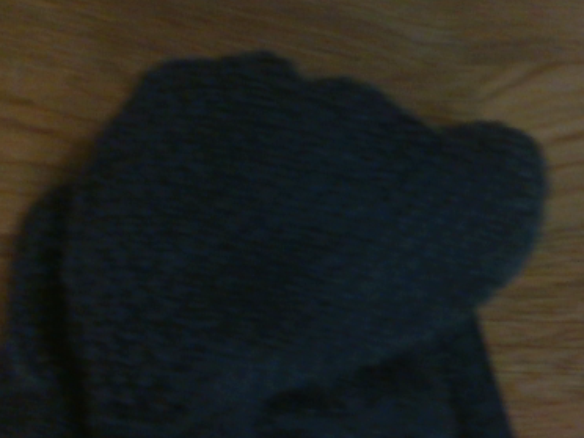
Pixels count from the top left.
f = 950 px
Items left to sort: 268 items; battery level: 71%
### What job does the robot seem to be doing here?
Possibly handling fabric, but it's unclear

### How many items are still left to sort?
268 items

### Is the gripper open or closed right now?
Can't tell, no gripper is visible

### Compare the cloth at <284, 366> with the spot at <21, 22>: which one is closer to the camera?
The cloth at <284, 366>.

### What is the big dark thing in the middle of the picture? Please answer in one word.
Fabric

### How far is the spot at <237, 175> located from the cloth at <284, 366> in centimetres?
Approx. 5.2 cm.

